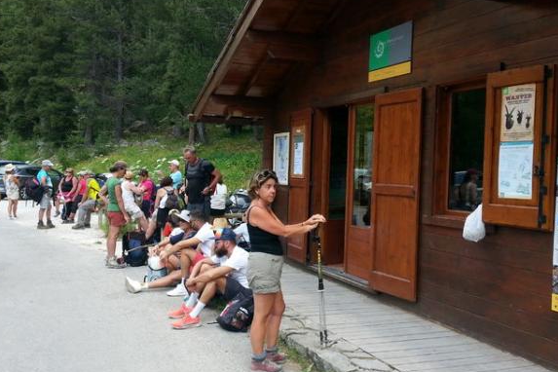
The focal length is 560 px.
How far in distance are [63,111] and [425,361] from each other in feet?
119

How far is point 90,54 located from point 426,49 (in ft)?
100.0

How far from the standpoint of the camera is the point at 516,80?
16.2 ft

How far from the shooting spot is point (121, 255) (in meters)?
10.9

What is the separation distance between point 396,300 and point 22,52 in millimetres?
39483

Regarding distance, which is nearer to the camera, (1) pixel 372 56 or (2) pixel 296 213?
(1) pixel 372 56

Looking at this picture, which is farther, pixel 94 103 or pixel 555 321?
pixel 94 103

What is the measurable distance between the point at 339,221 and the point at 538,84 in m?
4.58

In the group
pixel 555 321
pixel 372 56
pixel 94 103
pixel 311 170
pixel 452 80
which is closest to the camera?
pixel 555 321

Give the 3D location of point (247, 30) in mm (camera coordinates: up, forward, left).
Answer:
(2220, 8057, 448)

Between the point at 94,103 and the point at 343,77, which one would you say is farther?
the point at 94,103

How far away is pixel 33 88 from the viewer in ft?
121

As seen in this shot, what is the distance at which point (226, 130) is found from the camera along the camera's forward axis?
1239 inches

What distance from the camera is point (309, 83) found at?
29.5 ft

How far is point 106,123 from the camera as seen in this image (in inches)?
1339

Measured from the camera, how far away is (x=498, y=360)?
16.0 ft

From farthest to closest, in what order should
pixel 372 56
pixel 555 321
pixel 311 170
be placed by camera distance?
pixel 311 170
pixel 372 56
pixel 555 321

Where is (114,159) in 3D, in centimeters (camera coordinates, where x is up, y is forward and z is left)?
(150, 3120, 925)

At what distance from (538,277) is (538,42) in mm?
1986

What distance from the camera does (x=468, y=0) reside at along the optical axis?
568cm

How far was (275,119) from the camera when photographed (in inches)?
404

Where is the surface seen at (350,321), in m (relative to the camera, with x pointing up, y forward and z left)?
(-1.47, 6.08, -0.77)

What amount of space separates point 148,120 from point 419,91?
98.6ft
